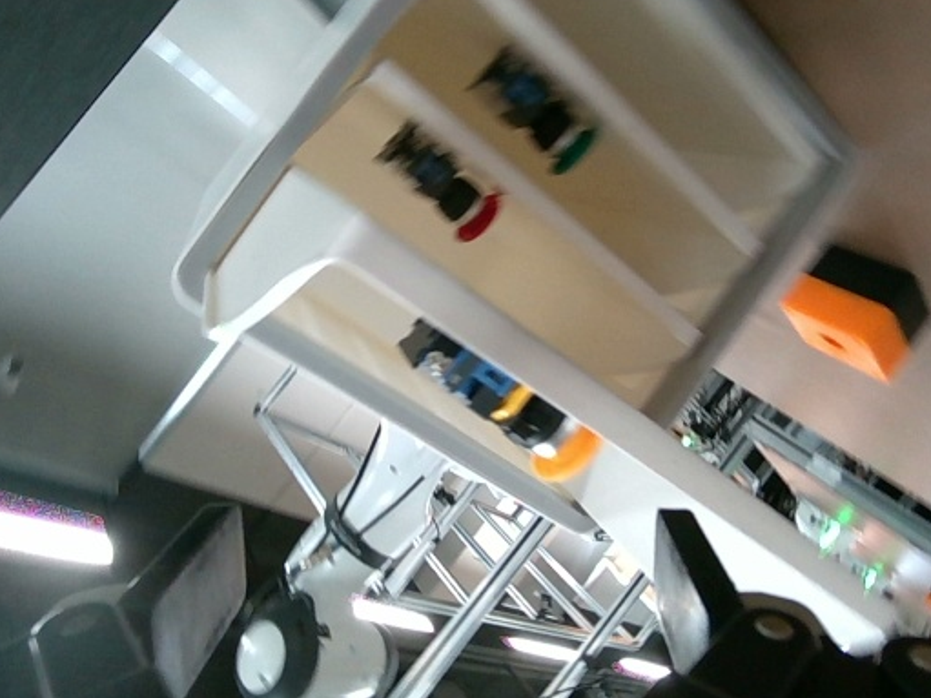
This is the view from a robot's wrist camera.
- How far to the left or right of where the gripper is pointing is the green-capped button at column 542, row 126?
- Right: 3.9cm
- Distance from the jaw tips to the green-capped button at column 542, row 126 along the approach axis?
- 26.9cm
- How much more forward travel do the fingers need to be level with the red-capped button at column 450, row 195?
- 28.0cm
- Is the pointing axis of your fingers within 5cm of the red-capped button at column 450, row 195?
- No
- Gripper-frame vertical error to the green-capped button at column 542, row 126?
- Up: 13.0cm
